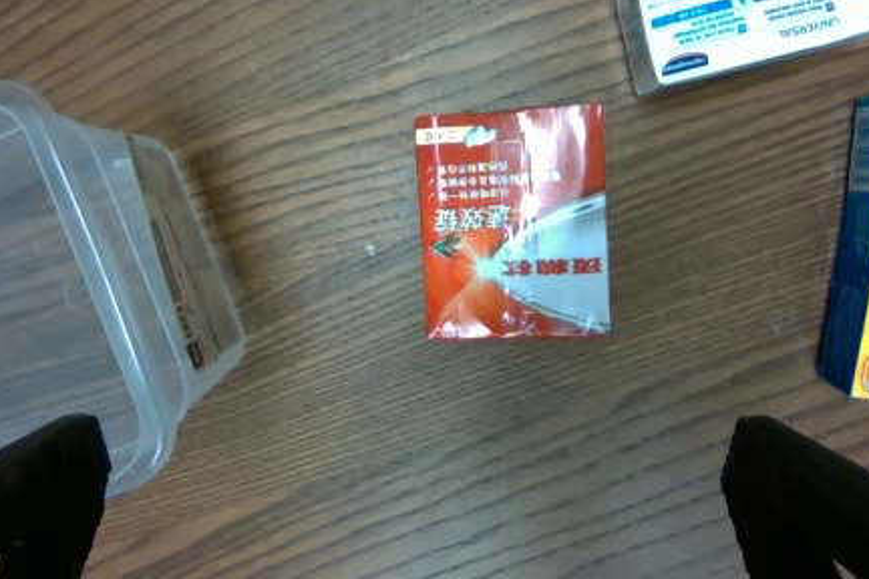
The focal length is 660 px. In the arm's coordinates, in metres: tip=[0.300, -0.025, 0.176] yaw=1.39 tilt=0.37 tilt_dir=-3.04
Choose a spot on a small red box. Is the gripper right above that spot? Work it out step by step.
Small red box: pixel (507, 163)
Spot straight below the gripper: (452, 277)
Error right in the picture ≈ 0.021 m
Error up in the picture ≈ 0.043 m
Picture right, in the arm's axes = (cos(yaw), sin(yaw)) = (cos(1.39), sin(1.39)) = (0.180, 0.984)
Picture up, in the arm's axes = (-sin(yaw), cos(yaw)) = (-0.984, 0.180)
Move = error right * picture right + error up * picture up = 0.021 * (0.180, 0.984) + 0.043 * (-0.984, 0.180) = (-0.039, 0.028) m
Goal = tip + move = (0.300, -0.025) + (-0.039, 0.028) = (0.261, 0.003) m
Distance to move = sqrt((-0.039)^2 + 0.028^2) = 0.048 m
Lined up (within 0.02 m)? 0.048 >= 0.02, so no
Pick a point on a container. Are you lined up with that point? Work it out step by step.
Container: pixel (3, 294)
Spot straight below the gripper: (452, 277)
Error right in the picture ≈ -0.216 m
Error up in the picture ≈ -0.021 m
Picture right, in the arm's axes = (cos(yaw), sin(yaw)) = (cos(1.39), sin(1.39)) = (0.180, 0.984)
Picture up, in the arm's axes = (-sin(yaw), cos(yaw)) = (-0.984, 0.180)
Move = error right * picture right + error up * picture up = -0.216 * (0.180, 0.984) + (-0.021) * (-0.984, 0.180) = (-0.018, -0.216) m
Goal = tip + move = (0.300, -0.025) + (-0.018, -0.216) = (0.282, -0.241) m
Distance to move = sqrt((-0.018)^2 + (-0.216)^2) = 0.217 m
Lined up (within 0.02 m)? 0.217 >= 0.02, so no
